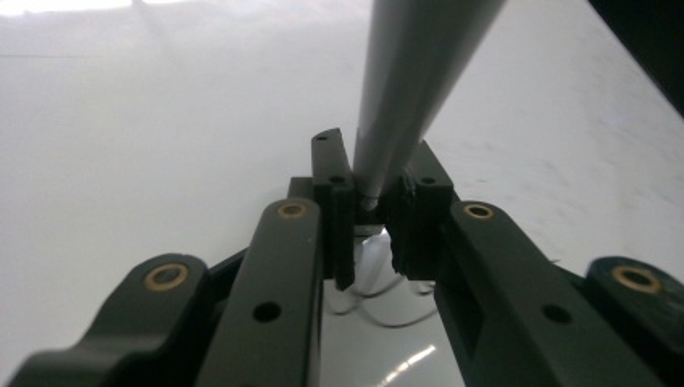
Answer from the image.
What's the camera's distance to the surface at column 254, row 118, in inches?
5.1in
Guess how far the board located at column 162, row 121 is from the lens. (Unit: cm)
11.9cm
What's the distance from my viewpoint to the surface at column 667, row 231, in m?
0.166m
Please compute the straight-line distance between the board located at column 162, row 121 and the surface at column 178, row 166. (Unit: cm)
1.8cm
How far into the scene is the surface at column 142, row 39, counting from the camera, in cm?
12.8cm
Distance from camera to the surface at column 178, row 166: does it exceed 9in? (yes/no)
no
